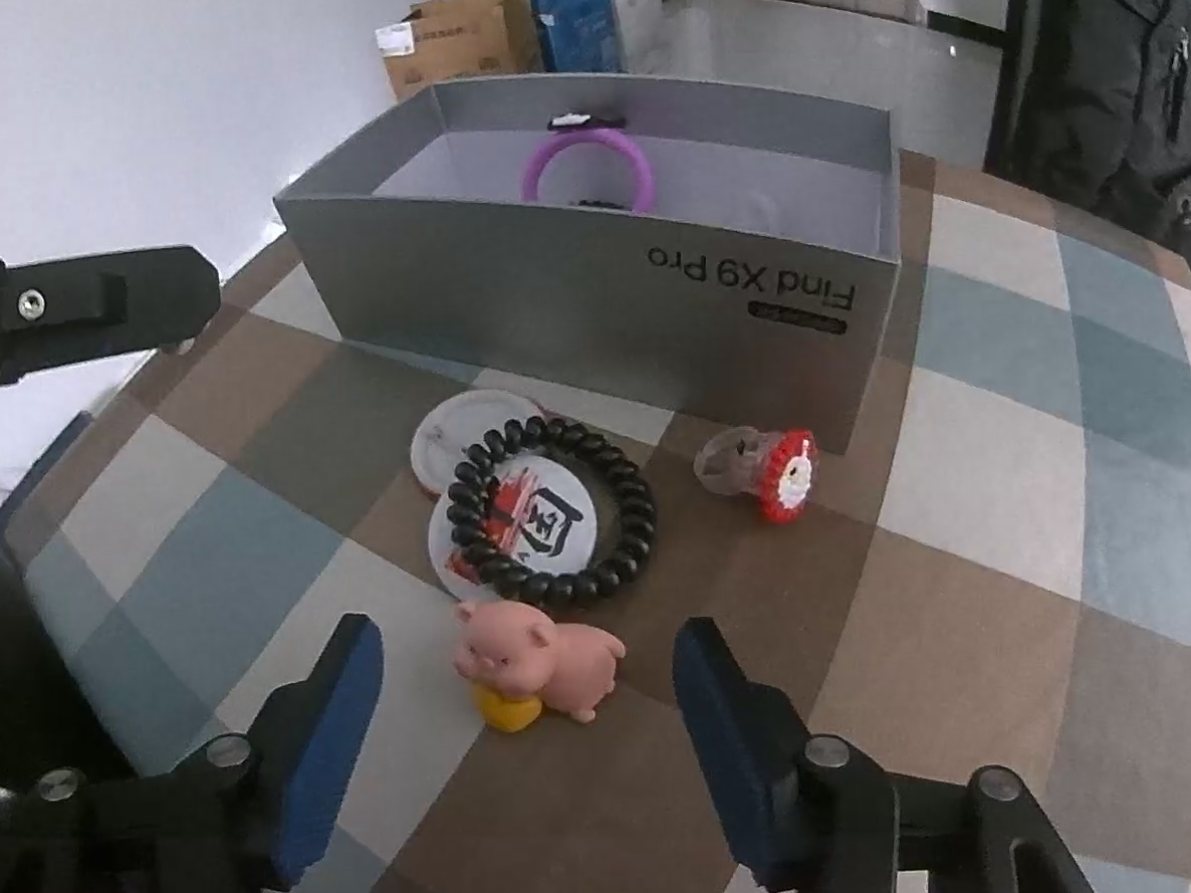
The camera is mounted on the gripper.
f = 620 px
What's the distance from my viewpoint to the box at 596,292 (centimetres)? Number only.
14.9

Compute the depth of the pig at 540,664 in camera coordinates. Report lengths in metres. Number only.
0.116

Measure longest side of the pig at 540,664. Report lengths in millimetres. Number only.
35

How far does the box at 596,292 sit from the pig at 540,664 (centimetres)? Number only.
8.9

